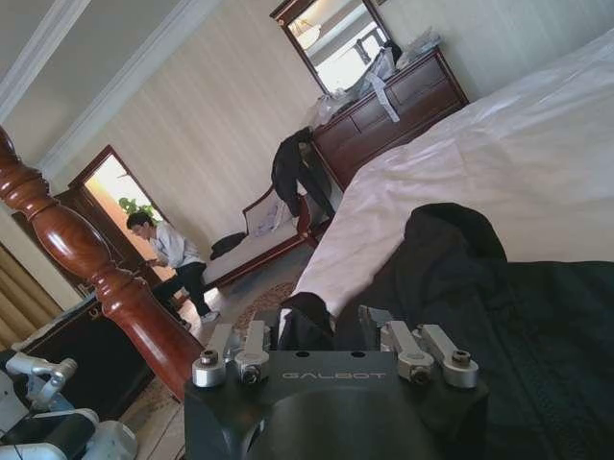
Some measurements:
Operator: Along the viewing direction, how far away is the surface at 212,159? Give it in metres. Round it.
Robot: About 4.00 metres.
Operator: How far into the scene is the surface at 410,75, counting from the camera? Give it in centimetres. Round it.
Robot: About 273 centimetres.
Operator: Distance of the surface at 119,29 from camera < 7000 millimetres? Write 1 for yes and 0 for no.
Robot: 1
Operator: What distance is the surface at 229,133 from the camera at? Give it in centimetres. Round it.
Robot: About 384 centimetres.
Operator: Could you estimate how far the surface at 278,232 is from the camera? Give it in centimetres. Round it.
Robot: About 325 centimetres.
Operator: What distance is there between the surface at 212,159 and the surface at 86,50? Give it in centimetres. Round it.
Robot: About 144 centimetres.
